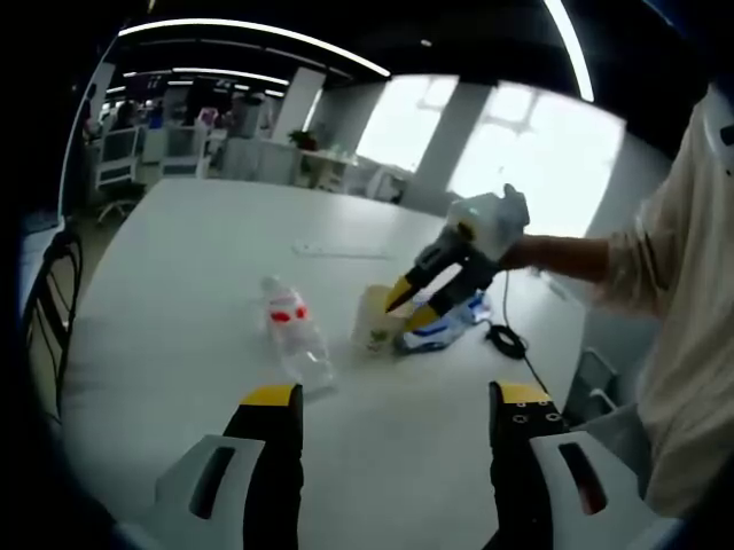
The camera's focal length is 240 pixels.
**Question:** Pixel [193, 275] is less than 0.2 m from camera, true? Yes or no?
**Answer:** No.

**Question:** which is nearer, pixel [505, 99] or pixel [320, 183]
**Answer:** pixel [505, 99]

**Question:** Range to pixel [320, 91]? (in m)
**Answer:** 4.506

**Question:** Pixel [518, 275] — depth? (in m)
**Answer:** 1.149

